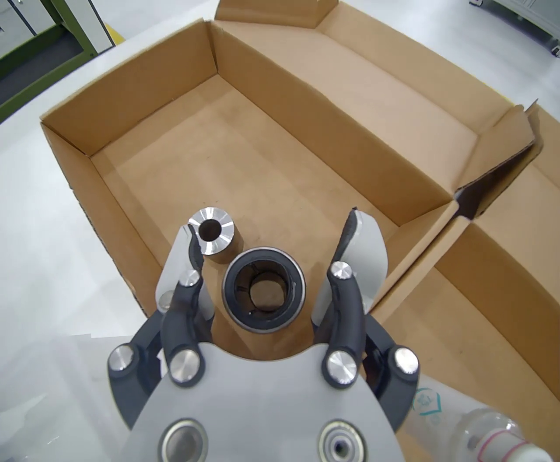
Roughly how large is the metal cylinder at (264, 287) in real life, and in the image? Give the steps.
True span ≈ 5.1 cm
Edges: (264, 246), (264, 333)
Apparent span = 333 - 246 = 87 px
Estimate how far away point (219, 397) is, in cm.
5.2
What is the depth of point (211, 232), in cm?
16.8
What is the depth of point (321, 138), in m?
0.211
